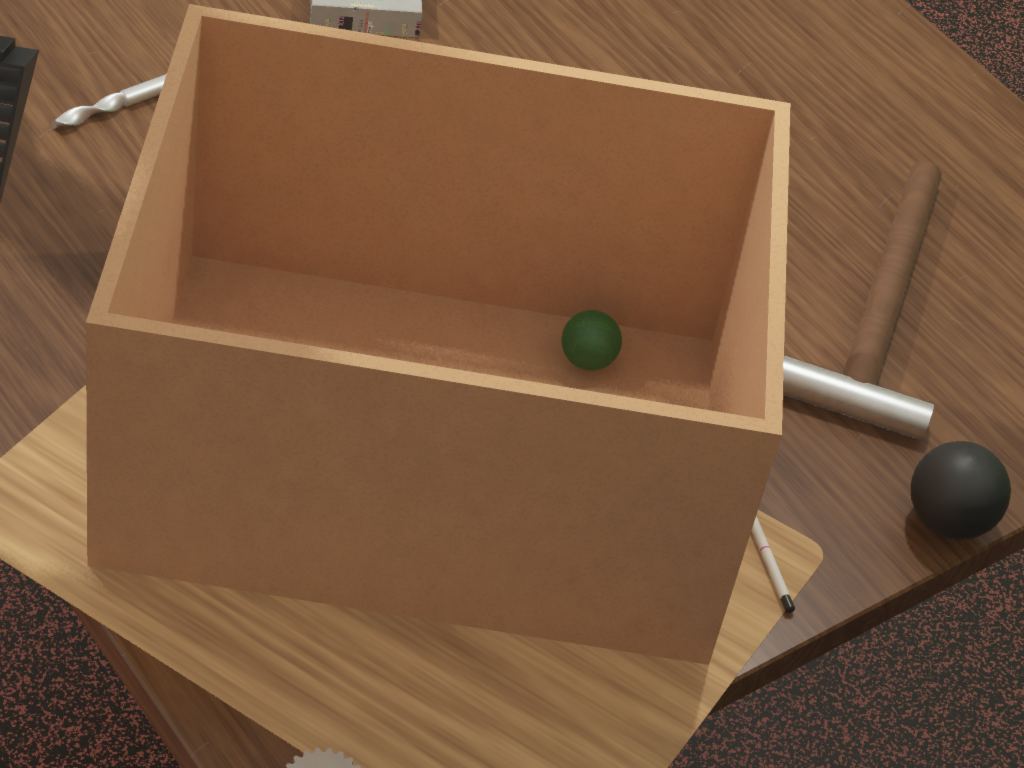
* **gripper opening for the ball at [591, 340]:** 0.04 meters
